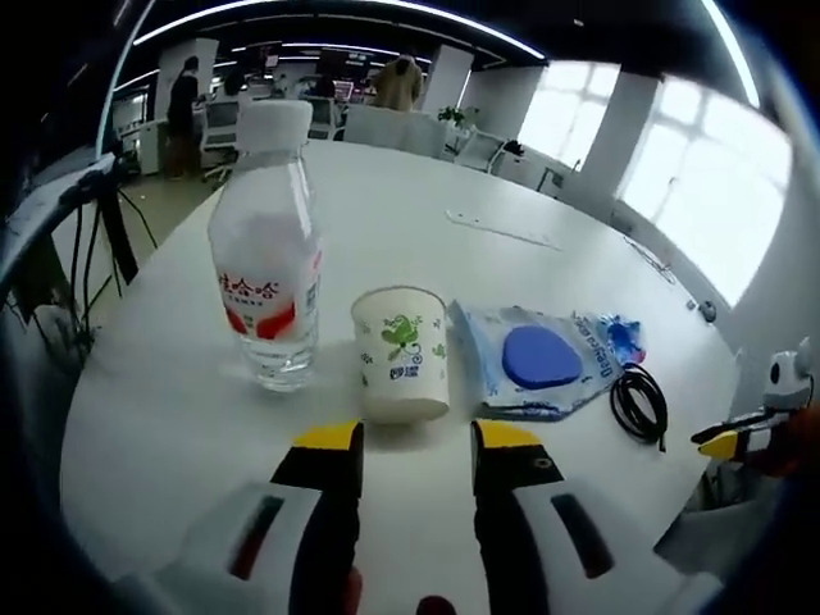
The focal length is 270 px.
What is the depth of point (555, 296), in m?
0.378
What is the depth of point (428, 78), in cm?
409.6
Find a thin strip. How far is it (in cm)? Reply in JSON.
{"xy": [500, 229], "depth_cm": 51.2}
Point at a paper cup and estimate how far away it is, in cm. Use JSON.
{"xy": [401, 354], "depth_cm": 15.4}
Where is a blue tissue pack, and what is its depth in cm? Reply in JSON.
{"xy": [622, 336], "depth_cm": 32.8}
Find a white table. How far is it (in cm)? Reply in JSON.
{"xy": [423, 218], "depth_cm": 44.8}
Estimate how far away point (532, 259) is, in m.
0.452
